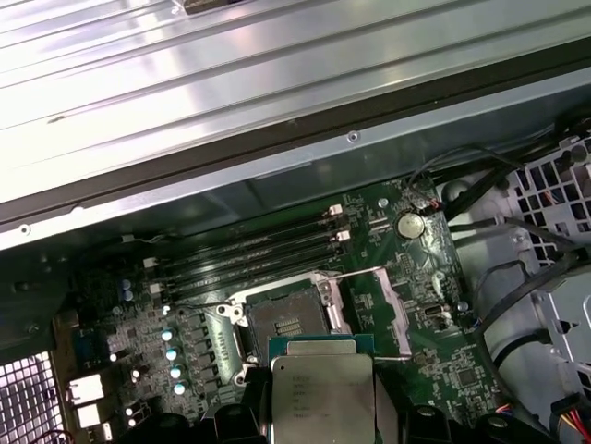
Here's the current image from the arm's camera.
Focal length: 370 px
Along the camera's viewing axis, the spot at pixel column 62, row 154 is 0.33 m out.
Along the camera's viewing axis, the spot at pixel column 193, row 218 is 0.26 m out.
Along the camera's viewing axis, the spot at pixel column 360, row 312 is 0.28 m out.
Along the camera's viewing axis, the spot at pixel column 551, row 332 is 0.21 m out.
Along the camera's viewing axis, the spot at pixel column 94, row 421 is 0.26 m out.
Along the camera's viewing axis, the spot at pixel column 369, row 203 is 0.29 m out.
